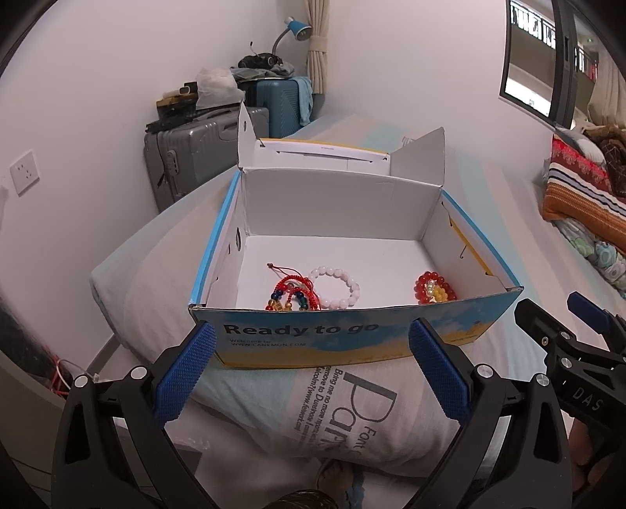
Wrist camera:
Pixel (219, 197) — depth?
About 0.472 metres.

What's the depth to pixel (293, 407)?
About 0.227 metres.

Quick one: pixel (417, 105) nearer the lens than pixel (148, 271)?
No.

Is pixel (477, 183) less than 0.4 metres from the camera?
No.

